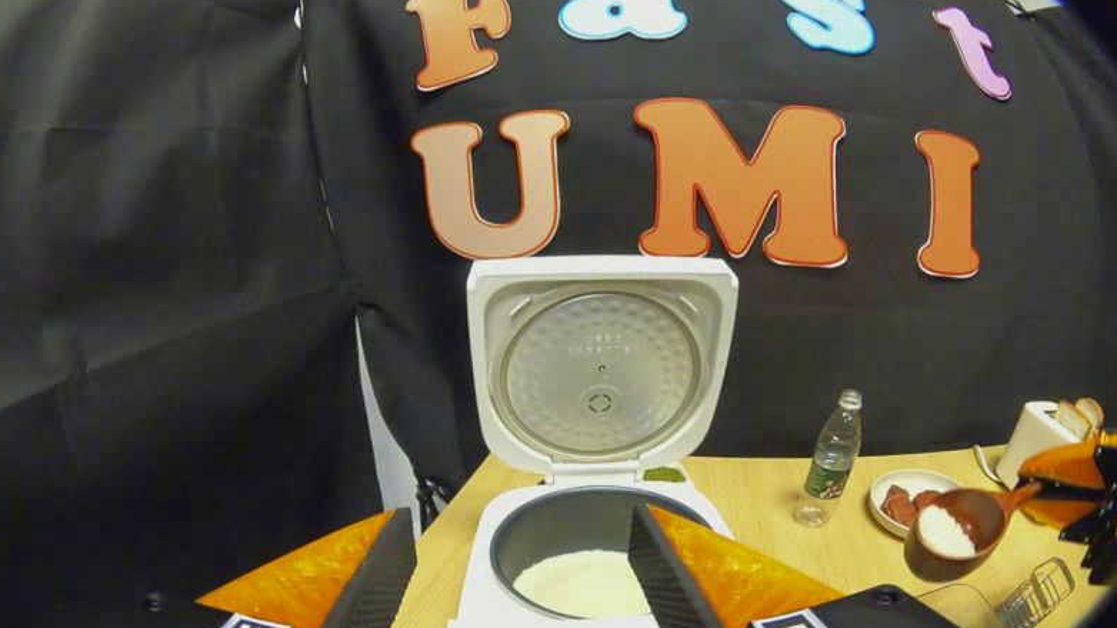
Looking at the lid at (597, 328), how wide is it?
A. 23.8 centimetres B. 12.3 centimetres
A.
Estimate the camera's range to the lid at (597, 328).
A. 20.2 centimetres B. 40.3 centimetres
B.
